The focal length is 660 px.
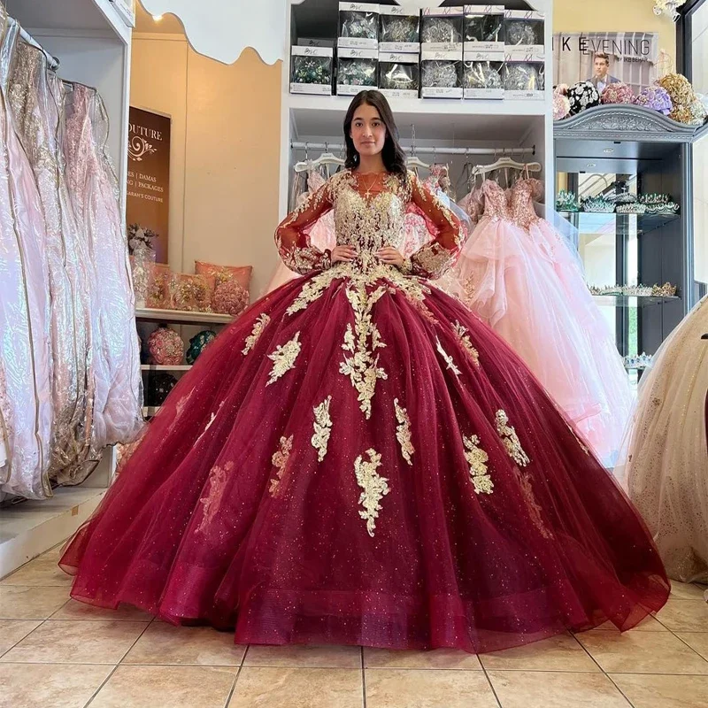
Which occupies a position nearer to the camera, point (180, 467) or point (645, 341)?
point (180, 467)

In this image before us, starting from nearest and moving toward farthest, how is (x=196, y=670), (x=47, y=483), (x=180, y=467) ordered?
(x=196, y=670)
(x=180, y=467)
(x=47, y=483)

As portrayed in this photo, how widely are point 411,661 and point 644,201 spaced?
300 cm

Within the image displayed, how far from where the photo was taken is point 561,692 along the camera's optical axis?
1.20 metres

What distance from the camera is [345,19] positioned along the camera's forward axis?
324 centimetres

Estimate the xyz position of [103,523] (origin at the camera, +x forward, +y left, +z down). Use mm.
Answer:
(1557, 593, 401)

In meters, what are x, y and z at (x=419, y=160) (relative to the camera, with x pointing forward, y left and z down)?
(3.53, -0.35, -1.04)

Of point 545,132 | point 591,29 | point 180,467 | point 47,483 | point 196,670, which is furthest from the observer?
point 591,29

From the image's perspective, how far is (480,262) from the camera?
3.12m

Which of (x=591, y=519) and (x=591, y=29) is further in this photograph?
(x=591, y=29)

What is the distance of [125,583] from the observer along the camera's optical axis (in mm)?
1359

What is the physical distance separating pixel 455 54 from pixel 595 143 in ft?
2.88

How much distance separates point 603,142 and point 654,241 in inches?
24.8

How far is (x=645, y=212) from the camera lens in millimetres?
3490

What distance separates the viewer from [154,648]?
1.35 m

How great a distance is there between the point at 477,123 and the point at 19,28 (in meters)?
2.21

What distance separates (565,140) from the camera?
341 centimetres

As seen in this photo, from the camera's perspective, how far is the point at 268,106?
158 inches

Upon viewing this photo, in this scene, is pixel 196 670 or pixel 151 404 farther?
pixel 151 404

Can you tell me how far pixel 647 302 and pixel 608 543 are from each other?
7.52 feet

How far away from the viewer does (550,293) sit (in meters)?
3.00

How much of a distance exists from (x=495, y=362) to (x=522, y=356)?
3.89 feet

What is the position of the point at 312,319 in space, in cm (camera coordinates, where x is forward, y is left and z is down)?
(178, 11, -9)
